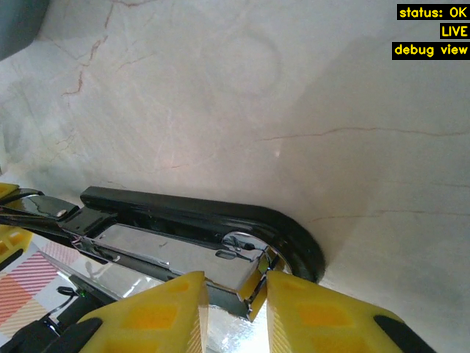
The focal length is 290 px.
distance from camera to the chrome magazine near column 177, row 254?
10.8 centimeters.
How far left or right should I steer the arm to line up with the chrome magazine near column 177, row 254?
Left 2.2 centimeters.
